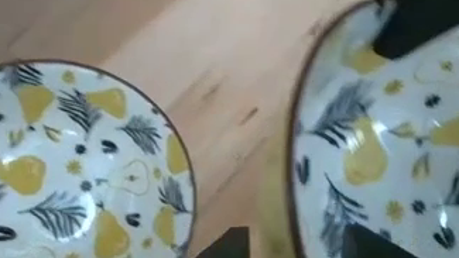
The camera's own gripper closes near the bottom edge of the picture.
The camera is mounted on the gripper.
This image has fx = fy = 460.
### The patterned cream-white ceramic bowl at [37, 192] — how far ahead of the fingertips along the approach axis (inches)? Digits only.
4.6

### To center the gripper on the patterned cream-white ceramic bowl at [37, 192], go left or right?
left

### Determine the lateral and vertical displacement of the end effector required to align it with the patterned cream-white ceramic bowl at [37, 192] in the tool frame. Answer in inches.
left: 4.8 and down: 1.4

